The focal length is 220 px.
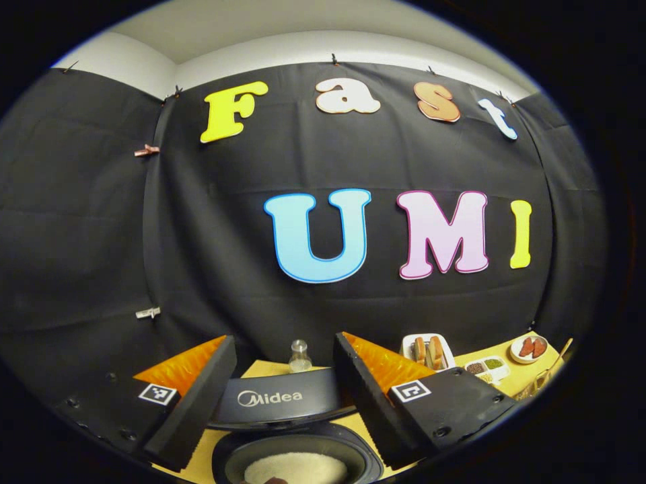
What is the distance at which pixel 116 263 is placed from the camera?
45.9cm

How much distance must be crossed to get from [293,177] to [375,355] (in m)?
0.633

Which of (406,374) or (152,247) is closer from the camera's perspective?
(406,374)

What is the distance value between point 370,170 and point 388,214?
16.3 centimetres

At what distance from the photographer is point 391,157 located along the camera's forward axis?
62.1 cm

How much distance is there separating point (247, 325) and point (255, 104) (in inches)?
37.29

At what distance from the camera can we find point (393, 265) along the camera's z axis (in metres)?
0.625

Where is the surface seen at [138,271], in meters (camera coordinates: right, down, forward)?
(-0.655, 0.120, 0.558)

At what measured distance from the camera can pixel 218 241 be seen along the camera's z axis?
646mm

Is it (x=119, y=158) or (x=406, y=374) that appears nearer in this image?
(x=406, y=374)

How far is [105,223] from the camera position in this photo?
424 mm

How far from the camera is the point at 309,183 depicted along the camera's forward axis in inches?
25.36

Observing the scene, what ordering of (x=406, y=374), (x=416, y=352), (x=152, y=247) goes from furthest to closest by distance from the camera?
(x=152, y=247) > (x=416, y=352) > (x=406, y=374)

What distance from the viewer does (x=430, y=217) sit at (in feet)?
2.021

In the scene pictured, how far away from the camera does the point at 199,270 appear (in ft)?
2.126

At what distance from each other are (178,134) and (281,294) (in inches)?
34.87

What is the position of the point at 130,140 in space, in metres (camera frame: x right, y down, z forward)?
(-0.731, -0.486, 0.497)

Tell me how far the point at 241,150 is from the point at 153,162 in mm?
409

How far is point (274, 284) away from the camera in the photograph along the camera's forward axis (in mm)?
643

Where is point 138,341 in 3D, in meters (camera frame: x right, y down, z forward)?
(-0.636, 0.413, 0.470)

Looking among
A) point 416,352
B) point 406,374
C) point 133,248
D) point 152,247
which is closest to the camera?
point 406,374
